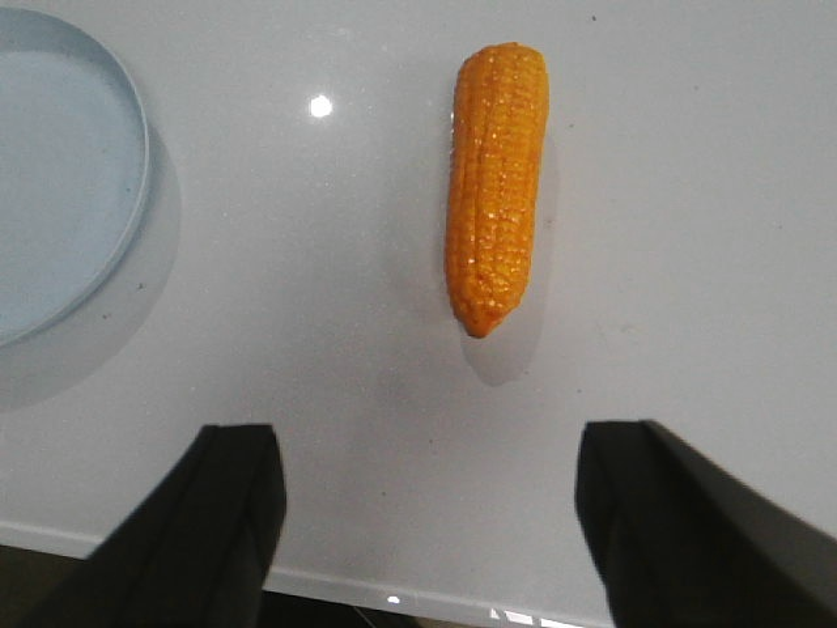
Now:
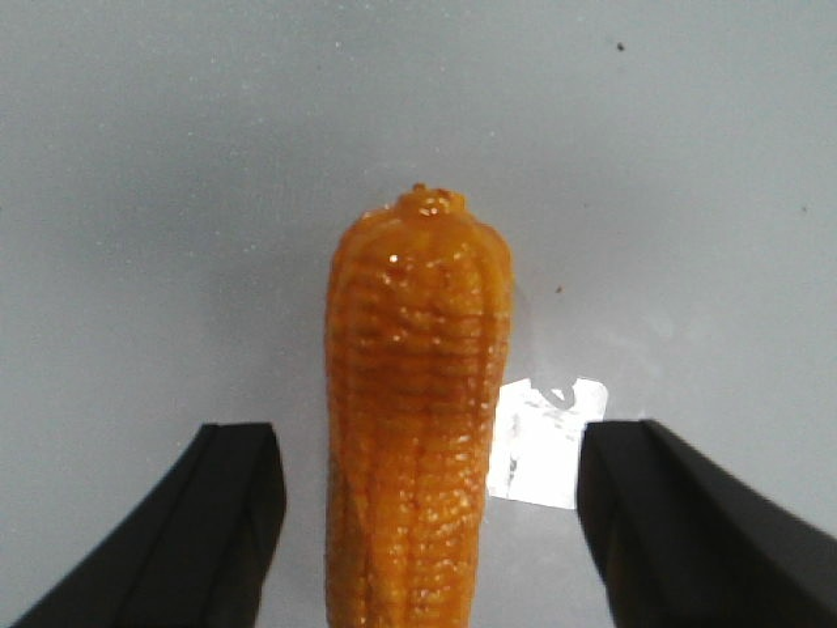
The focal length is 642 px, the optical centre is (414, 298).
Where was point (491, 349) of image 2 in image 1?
[538, 88]
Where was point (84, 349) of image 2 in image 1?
[309, 154]
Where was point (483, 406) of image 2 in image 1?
[535, 112]
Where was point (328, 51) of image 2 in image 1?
[450, 20]
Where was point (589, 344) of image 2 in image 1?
[587, 152]
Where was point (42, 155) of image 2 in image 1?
[304, 62]
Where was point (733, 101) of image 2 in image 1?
[648, 41]
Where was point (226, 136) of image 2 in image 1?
[397, 55]
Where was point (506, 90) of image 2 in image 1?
[537, 36]
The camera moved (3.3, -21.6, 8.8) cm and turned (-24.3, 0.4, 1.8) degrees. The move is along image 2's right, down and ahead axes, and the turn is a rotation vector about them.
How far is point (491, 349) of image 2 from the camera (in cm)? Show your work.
In image 1: (538, 88)
Lens distortion: small
Without the rotation = (538, 88) rotated by (24.3, -0.4, -1.8) degrees = (555, -293)
Disparity in y = -293 - 349 = -642 px
Pixels from centre = -293 - 298 = -591 px
Depth = (focal length × move down - pixels from centre × move ahead) / disparity = (642 × (-21.6) - (-591) × 8.8) / (-642) = (-13867.2 - (-5200.8)) / (-642) = -8666.4 / (-642) = 13.5 cm
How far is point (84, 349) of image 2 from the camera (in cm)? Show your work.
In image 1: (309, 154)
Lens distortion: small
Without the rotation = (309, 154) rotated by (24.3, -0.4, -1.8) degrees = (270, -180)
Disparity in y = -180 - 349 = -529 px
Pixels from centre = -180 - 298 = -478 px
Depth = (focal length × move down - pixels from centre × move ahead) / disparity = (642 × (-21.6) - (-478) × 8.8) / (-529) = (-13867.2 - (-4206.4)) / (-529) = -9660.8 / (-529) = 18.3 cm
